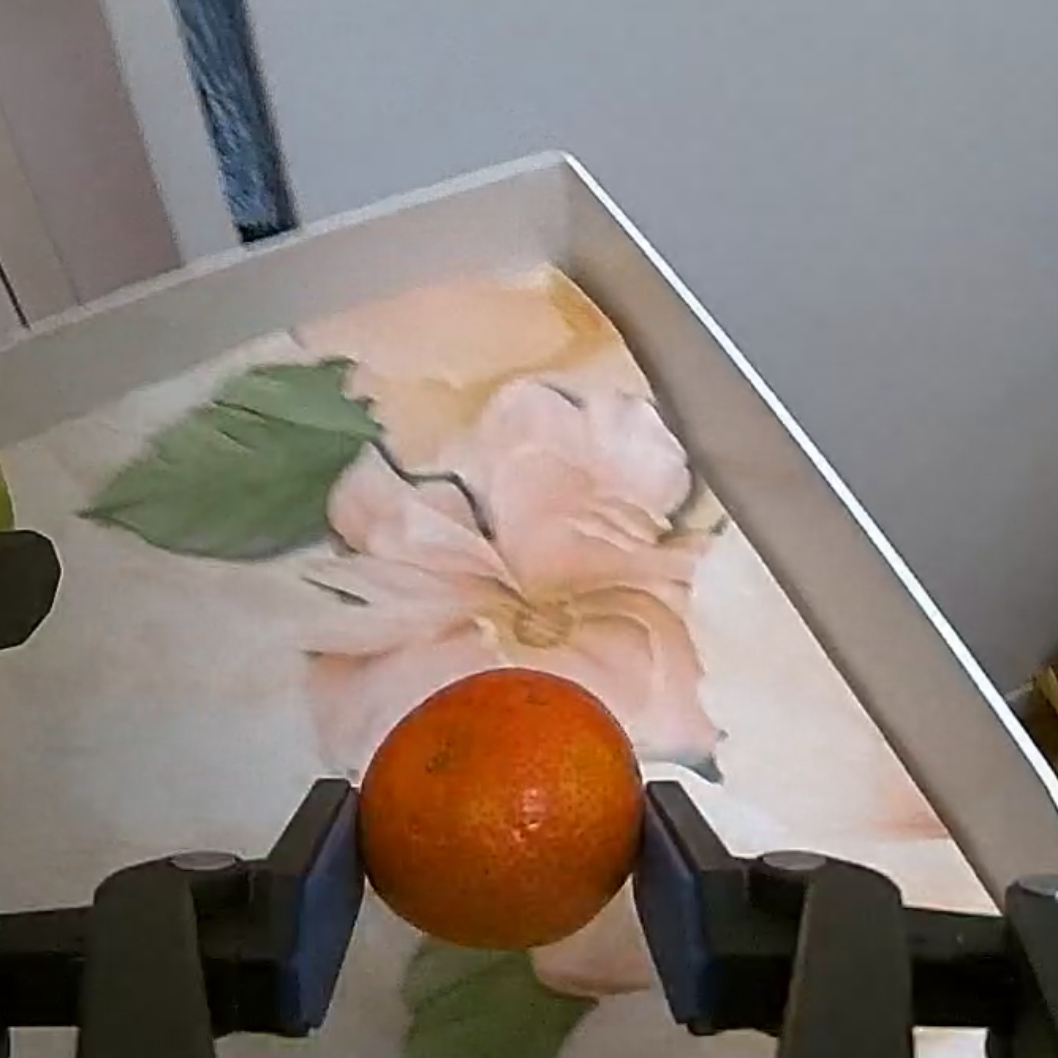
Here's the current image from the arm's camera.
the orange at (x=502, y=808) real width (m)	0.03
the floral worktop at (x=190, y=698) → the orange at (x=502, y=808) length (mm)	123
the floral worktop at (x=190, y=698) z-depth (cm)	23
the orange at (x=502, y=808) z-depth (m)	0.12
